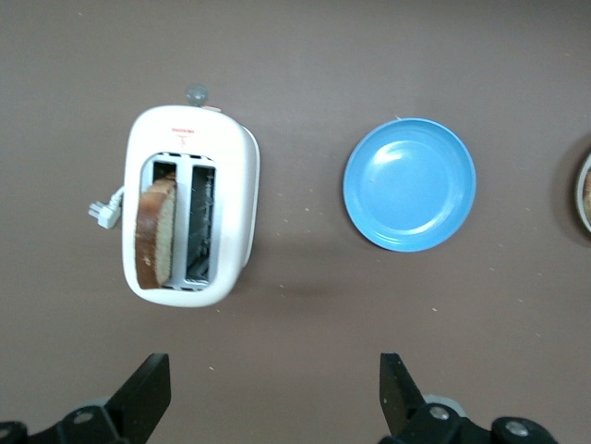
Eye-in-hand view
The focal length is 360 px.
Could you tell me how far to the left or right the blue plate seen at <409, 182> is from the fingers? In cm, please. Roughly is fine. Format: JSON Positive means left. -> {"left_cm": -18}
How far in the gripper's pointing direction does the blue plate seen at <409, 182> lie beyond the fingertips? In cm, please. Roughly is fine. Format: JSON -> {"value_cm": 40}
